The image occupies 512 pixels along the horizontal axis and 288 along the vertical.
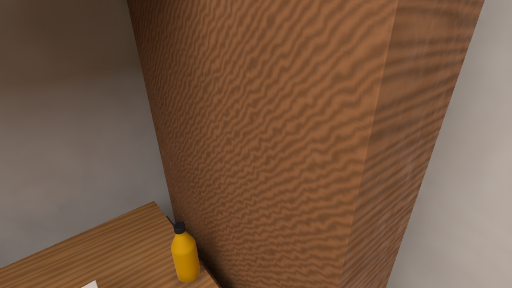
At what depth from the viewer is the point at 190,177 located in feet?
3.13

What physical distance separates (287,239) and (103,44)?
42.92 inches

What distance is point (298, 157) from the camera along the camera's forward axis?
47.0 cm

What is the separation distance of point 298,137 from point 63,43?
1.08 metres

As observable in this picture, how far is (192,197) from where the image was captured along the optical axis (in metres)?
1.01

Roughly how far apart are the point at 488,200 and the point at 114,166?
1.48 metres

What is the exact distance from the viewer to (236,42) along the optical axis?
50.3 centimetres

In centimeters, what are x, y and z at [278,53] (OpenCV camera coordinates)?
(3.6, -14.4, 42.8)

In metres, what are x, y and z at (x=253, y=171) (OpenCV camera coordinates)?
(-0.006, 0.062, 0.604)

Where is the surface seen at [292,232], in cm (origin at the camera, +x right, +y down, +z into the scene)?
(7.6, 18.4, 56.0)

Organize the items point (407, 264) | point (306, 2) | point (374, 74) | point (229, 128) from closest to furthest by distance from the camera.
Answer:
point (374, 74) < point (306, 2) < point (229, 128) < point (407, 264)

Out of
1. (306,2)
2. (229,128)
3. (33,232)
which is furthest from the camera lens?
(33,232)

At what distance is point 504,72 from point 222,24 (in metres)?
0.67

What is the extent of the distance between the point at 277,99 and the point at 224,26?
18.5 centimetres

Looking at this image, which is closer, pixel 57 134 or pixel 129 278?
pixel 129 278

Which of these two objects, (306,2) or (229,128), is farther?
(229,128)

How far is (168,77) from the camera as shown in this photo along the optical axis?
817 mm

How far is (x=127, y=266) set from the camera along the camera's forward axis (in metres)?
0.94

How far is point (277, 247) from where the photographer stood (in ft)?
2.06

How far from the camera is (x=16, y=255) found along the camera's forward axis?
3.964 feet

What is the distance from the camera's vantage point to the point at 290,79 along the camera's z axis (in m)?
0.43

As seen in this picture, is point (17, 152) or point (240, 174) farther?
point (17, 152)

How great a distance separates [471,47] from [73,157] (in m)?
1.49
